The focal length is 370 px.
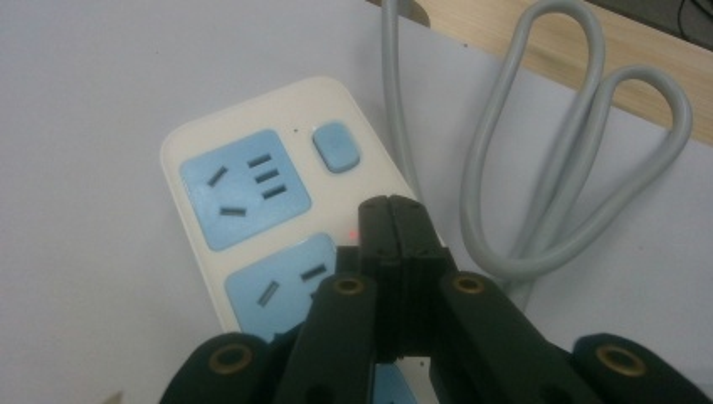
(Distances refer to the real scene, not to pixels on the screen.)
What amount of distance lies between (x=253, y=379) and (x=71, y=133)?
0.160 meters

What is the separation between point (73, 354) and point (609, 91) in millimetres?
247

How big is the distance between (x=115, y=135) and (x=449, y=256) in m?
0.152

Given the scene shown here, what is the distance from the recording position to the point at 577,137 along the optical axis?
16.8 centimetres

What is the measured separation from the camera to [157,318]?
0.432ft

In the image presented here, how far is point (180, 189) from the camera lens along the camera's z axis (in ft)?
0.396

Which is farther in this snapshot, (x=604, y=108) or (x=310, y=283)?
(x=604, y=108)

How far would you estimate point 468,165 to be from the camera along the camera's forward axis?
0.475ft

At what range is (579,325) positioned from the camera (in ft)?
0.459

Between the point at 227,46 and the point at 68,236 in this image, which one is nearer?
the point at 68,236

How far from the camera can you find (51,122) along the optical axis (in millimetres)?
158

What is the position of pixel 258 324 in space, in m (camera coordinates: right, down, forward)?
(-0.028, 0.035, 0.105)

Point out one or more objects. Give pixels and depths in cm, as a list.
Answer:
- power strip (253,209): 11.7 cm
- blue switch (337,147): 12.2 cm

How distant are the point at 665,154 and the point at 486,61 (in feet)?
0.299

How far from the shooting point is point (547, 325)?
0.139m

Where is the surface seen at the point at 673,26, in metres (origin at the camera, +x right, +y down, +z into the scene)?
(1.052, -0.581, 1.205)

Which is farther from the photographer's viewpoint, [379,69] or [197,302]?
[379,69]

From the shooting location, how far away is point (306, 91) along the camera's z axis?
0.132 meters
